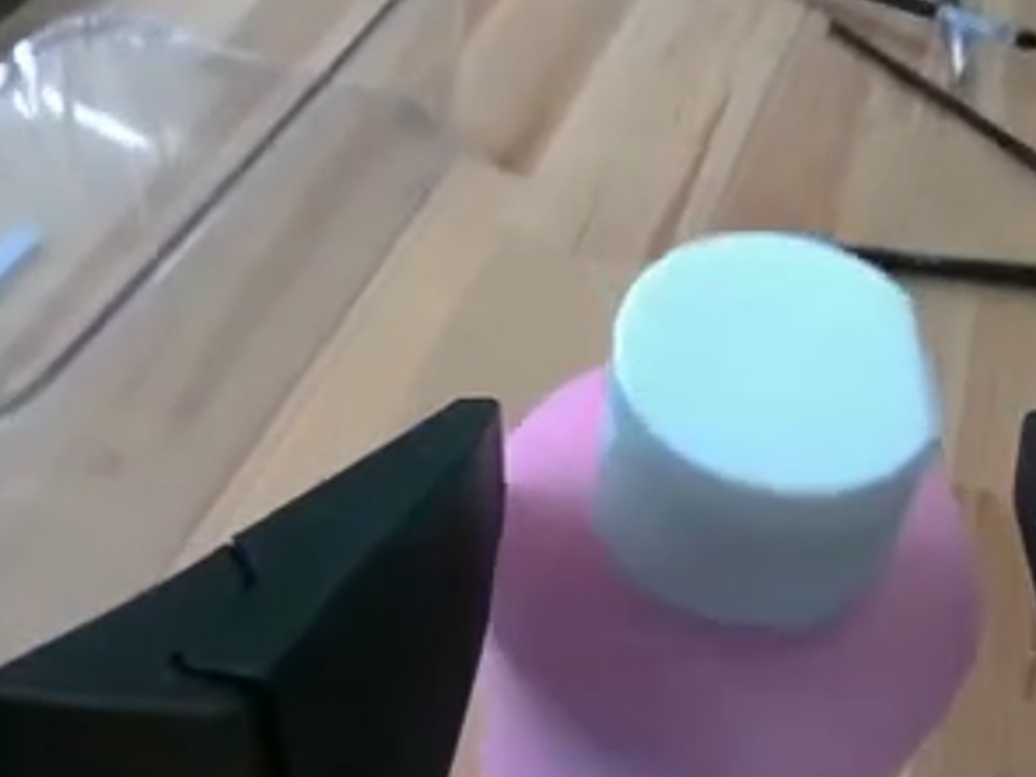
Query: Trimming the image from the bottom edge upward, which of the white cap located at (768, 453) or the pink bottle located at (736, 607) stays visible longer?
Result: the white cap
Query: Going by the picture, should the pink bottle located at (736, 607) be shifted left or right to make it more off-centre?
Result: right
